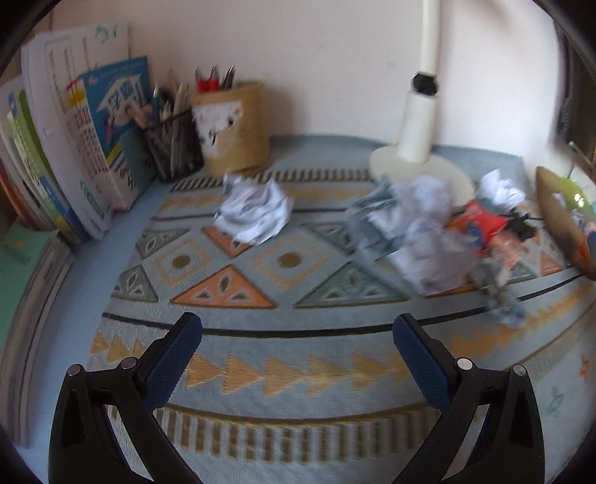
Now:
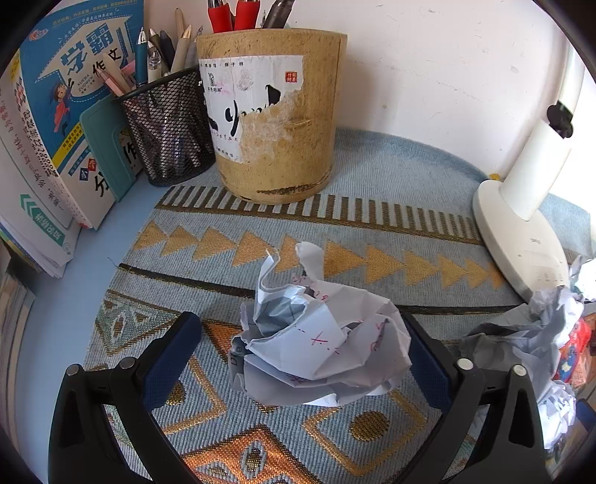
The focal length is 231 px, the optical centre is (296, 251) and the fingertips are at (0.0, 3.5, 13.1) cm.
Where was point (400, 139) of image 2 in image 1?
[318, 135]
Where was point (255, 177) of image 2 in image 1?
[225, 164]
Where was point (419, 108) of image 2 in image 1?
[324, 110]
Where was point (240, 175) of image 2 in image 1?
[217, 165]
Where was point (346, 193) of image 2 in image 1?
[280, 169]
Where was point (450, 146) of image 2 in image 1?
[355, 131]
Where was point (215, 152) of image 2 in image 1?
[203, 156]
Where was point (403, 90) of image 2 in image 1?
[311, 101]
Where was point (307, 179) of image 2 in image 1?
[253, 162]
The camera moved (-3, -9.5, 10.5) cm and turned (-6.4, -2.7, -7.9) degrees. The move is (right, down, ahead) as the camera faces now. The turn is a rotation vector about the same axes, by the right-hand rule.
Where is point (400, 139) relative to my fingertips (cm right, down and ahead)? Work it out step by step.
Match in image 1: (318, 135)
Lens distortion: too large to triangulate
Depth ≈ 19.9 cm
Right of the camera ≈ 10.7 cm
Down from the camera ≈ -11.5 cm
From the fingertips = (right, down, depth) - fingertips = (10.7, -11.5, 19.9) - (0.0, 3.5, 13.1) = (10.7, -15.0, 6.8) cm
Between the fingers? no
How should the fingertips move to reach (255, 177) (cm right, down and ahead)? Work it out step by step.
Match in image 1: (225, 164)
Lens distortion: too large to triangulate
Depth ≈ 14.1 cm
Right of the camera ≈ -2.7 cm
Down from the camera ≈ -4.8 cm
From the fingertips = (right, down, depth) - fingertips = (-2.7, -4.8, 14.1) - (0.0, 3.5, 13.1) = (-2.7, -8.3, 1.0) cm
Between the fingers? no
